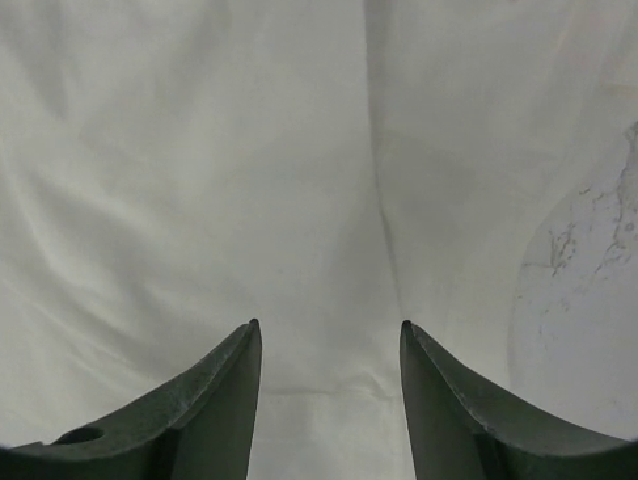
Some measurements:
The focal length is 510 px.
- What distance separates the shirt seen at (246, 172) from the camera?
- around 20 cm
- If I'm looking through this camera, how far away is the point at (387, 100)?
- around 20 cm
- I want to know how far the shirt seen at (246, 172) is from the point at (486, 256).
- around 11 cm
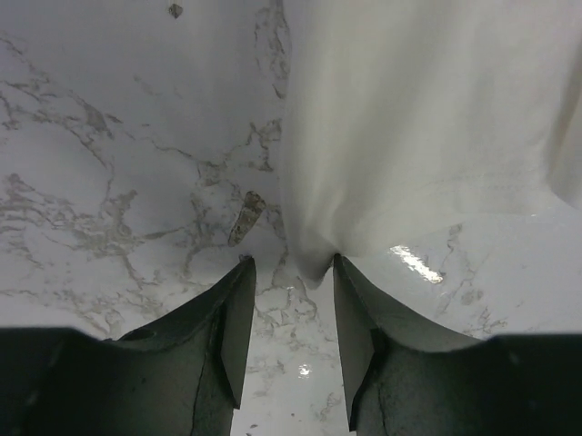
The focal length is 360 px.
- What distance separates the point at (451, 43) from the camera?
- around 11 cm
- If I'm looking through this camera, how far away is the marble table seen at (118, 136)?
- around 11 cm
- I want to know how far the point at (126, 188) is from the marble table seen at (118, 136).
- around 2 cm
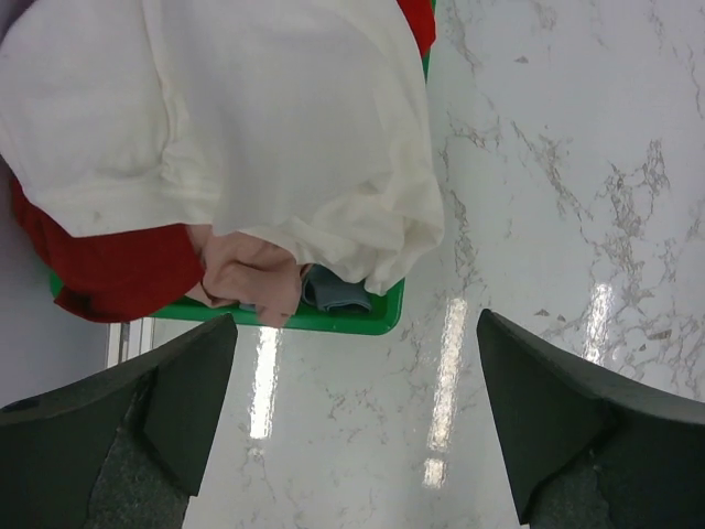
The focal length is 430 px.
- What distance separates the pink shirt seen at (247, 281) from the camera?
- around 30 cm
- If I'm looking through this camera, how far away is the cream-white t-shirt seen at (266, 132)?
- around 22 cm
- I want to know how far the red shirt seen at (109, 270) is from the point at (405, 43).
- around 23 cm
